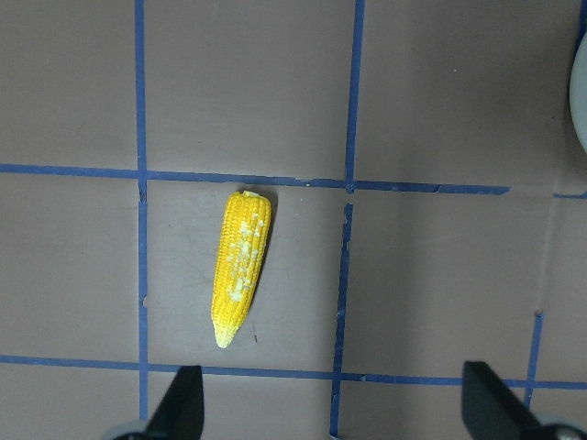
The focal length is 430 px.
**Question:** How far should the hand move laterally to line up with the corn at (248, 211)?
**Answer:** From here, 0.066 meters left.

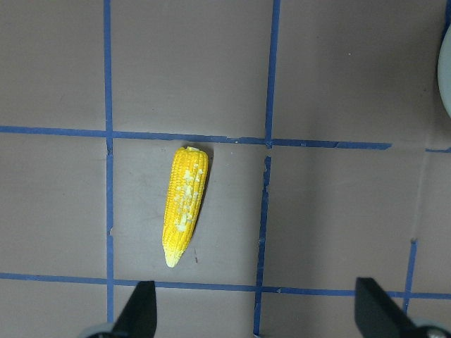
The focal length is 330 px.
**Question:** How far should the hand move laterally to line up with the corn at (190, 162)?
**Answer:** From here, 0.066 meters left.

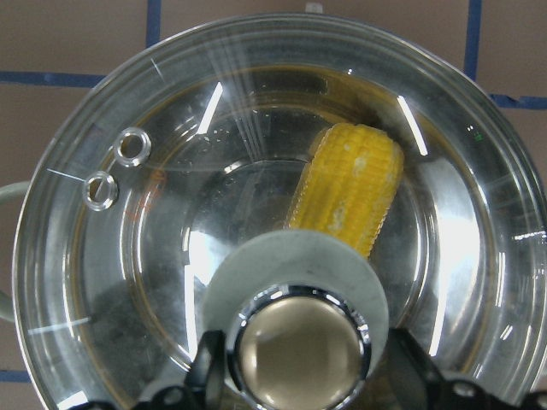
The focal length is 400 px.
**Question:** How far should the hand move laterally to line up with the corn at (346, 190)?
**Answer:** From here, 0.027 meters right.

